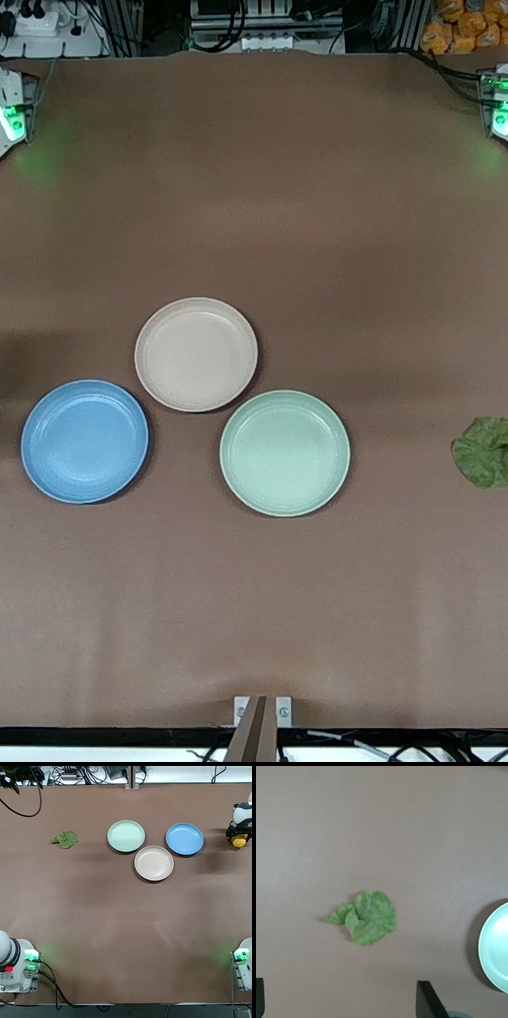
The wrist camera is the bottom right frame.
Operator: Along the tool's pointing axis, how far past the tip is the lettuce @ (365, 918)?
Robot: approx. 355 millimetres
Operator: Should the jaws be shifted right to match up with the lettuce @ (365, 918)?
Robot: yes
